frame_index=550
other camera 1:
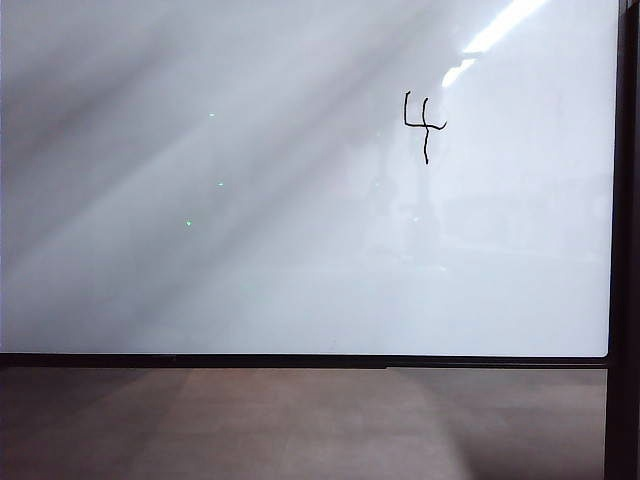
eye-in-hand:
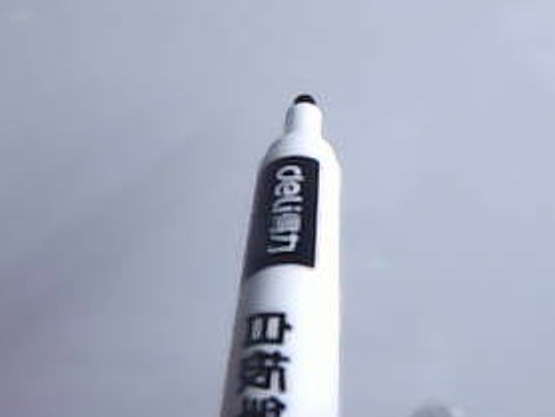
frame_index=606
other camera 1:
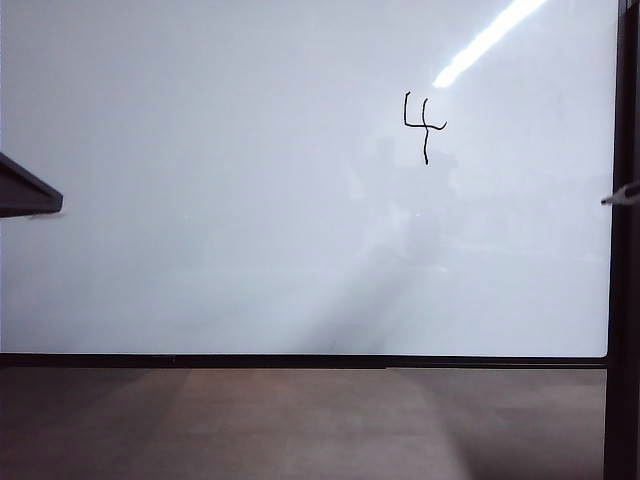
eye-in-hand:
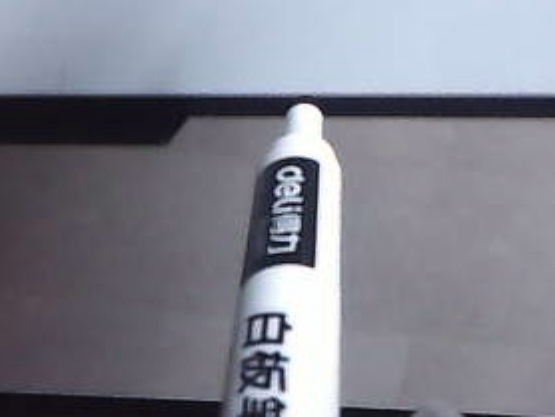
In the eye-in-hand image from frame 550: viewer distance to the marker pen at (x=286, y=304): 13 cm
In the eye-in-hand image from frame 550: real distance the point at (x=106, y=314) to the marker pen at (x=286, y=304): 25 cm
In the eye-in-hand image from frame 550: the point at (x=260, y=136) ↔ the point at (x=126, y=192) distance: 6 cm
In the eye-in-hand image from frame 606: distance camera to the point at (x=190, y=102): 52 cm
